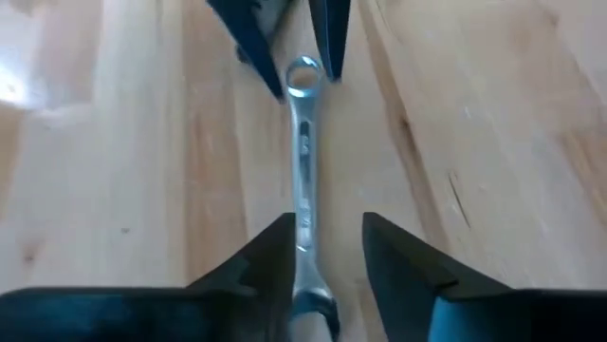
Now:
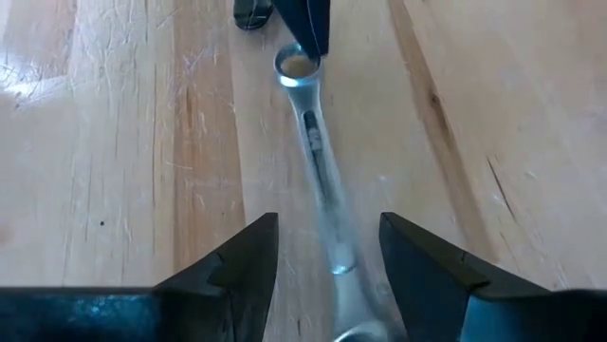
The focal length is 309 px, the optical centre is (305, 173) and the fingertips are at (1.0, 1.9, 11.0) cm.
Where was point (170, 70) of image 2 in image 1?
[181, 97]
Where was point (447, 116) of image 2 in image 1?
[415, 138]
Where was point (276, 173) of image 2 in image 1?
[271, 186]
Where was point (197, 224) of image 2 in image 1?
[206, 230]
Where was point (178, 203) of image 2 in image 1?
[189, 213]
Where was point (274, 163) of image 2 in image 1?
[270, 178]
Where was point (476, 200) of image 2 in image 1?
[438, 209]
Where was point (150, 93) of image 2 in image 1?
[164, 118]
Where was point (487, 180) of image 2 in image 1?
[447, 192]
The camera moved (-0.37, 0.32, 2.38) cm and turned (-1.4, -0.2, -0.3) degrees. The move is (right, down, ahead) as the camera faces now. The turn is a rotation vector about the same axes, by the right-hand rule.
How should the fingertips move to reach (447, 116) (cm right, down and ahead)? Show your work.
Same point in image 1: (415, 138)
Lens distortion: small
With the camera's turn undone = (415, 138) rotated by (1.4, 0.2, 0.3) degrees = (417, 131)
Disparity in x = 417 − 447 = -30 px
Pixels from centre = 417 − 305 = 112 px
Depth = (focal length × move right − pixels from centre × move ahead) / disparity = (309 × (-0.37) − 112 × 2.38) / (-30) = (-114.33 − 266.56) / (-30) = -380.89 / (-30) = 12.7 cm
Right of the camera = (x − centre x) × depth / focal length = (447 − 305) × 12.7 / 309 = 5.8 cm
Down from the camera = (y − centre y) × depth / focal length = (116 − 173) × 12.7 / 309 = -2.3 cm
Offset = (right, down, depth) − fingertips = (5.8, -2.3, 12.7) − (1.0, 1.9, 11.0) = (4.8, -4.2, 1.7) cm
Would the fingertips close on that exact spot? no
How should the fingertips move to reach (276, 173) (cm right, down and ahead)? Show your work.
Same point in image 1: (271, 186)
Lens distortion: small
With the camera's turn undone = (271, 186) rotated by (1.4, 0.2, 0.3) degrees = (272, 178)
Disparity in y = 178 − 173 = 5 px, too small to triangulate
Estimated depth ≈ 12.5 cm
Right of the camera = (x − centre x) × depth / focal length = (276 − 305) × 12.5 / 309 = -1.2 cm
Down from the camera = (y − centre y) × depth / focal length = (173 − 173) × 12.5 / 309 = 0.0 cm
Offset = (right, down, depth) − fingertips = (-1.2, 0.0, 12.5) − (1.0, 1.9, 11.0) = (-2.2, -1.9, 1.5) cm
Would the fingertips close on that exact spot? no
